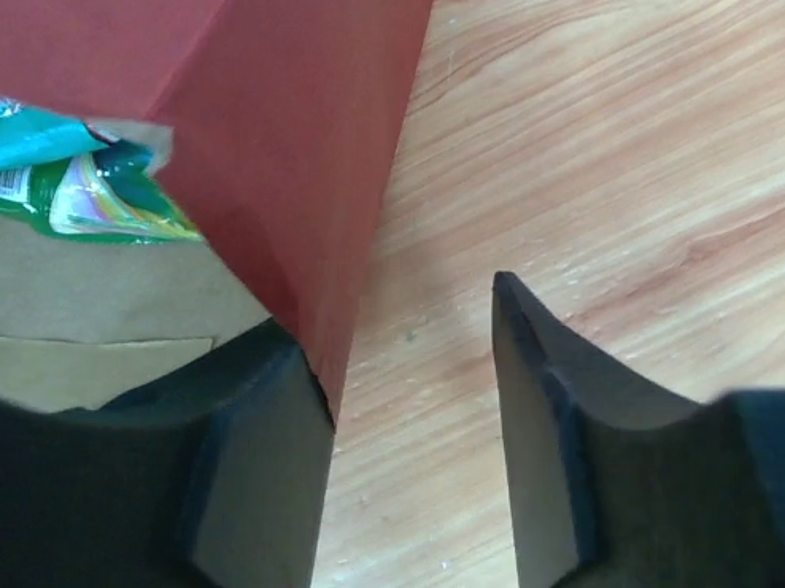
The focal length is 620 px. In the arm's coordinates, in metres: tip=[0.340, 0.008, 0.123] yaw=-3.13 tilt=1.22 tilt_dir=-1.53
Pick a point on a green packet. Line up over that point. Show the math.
Green packet: pixel (96, 194)
Going straight down, the gripper lands at: (454, 345)
Error right in the picture ≈ -0.142 m
Error up in the picture ≈ 0.057 m
Picture right, in the arm's axes = (cos(yaw), sin(yaw)) = (cos(-3.13), sin(-3.13)) = (-1.000, -0.012)
Picture up, in the arm's axes = (-sin(yaw), cos(yaw)) = (0.012, -1.000)
Move = error right × picture right + error up × picture up = -0.142 × (-1.000, -0.012) + 0.057 × (0.012, -1.000) = (0.143, -0.055) m
Goal = tip + move = (0.340, 0.008) + (0.143, -0.055) = (0.483, -0.047) m
Length of the move = √(0.143² + (-0.055)²) = 0.153 m
Lined up already (within 0.02 m)? 0.153 ≥ 0.02, so no
